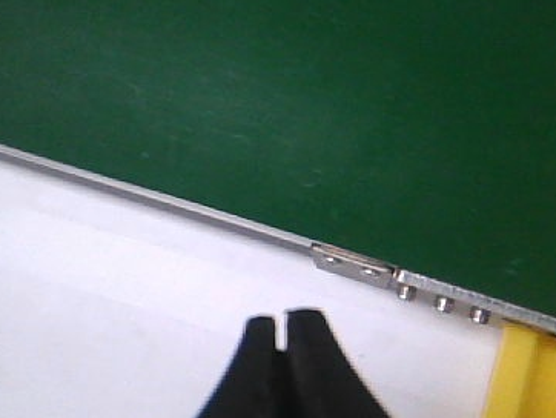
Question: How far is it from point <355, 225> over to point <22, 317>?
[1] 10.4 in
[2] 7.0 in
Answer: [2] 7.0 in

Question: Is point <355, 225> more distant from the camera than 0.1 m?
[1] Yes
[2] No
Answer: [1] Yes

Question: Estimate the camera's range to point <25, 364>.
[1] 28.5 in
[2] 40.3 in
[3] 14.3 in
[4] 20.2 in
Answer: [3] 14.3 in

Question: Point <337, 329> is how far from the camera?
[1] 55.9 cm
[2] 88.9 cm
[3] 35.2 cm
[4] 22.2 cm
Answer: [3] 35.2 cm

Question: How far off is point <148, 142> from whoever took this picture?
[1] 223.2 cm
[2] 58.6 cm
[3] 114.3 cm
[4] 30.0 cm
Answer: [4] 30.0 cm

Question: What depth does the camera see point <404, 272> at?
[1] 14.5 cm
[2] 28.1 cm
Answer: [2] 28.1 cm

